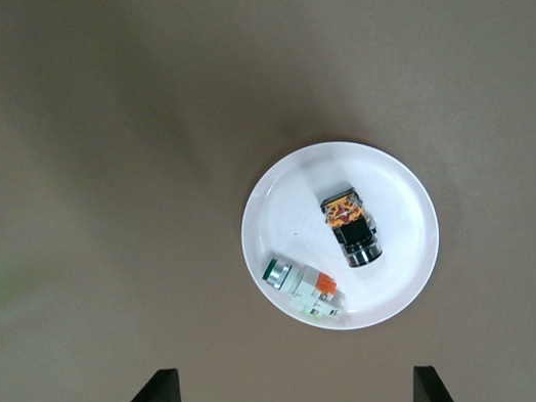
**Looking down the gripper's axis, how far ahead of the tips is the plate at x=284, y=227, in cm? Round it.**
23 cm

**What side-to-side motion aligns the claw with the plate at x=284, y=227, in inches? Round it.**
left 1 in

